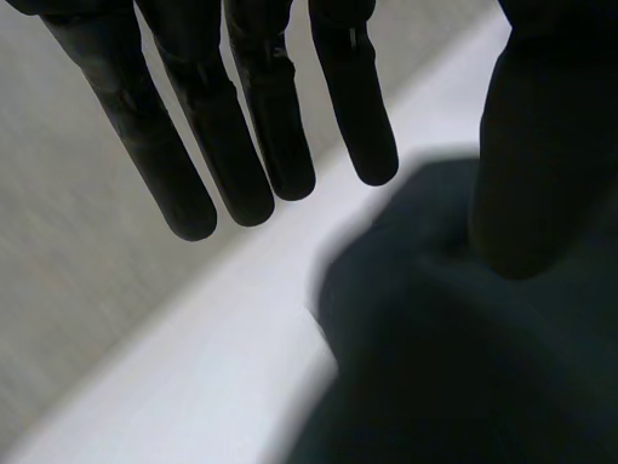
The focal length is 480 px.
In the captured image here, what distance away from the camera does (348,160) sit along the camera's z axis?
733 mm

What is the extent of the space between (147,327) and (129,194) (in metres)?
0.20

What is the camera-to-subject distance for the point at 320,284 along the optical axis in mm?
469

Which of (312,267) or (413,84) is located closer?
(312,267)

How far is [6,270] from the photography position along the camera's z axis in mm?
674

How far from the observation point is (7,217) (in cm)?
66.6

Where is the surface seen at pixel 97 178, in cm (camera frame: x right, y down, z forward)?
(-30.4, -7.7, 70.3)

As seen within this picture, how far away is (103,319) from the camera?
73.2 cm

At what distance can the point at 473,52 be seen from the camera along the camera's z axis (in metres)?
0.76

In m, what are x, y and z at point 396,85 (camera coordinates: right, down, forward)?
(0.163, -0.270, 0.878)

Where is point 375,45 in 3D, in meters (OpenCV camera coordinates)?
(0.118, -0.332, 0.850)

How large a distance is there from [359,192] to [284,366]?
0.27m

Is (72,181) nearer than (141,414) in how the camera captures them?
No

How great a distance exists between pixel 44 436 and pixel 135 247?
0.28m

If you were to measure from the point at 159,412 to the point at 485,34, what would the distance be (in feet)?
2.47

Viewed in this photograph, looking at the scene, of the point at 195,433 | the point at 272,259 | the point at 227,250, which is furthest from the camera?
the point at 227,250

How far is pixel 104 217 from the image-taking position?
0.71 m

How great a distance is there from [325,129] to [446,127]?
29.5cm

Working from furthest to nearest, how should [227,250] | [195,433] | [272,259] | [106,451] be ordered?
[227,250] > [272,259] > [106,451] > [195,433]

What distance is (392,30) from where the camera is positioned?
859mm

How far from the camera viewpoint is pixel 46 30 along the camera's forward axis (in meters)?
0.66

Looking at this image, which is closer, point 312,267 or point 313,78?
point 312,267

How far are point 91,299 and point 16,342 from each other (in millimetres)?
112
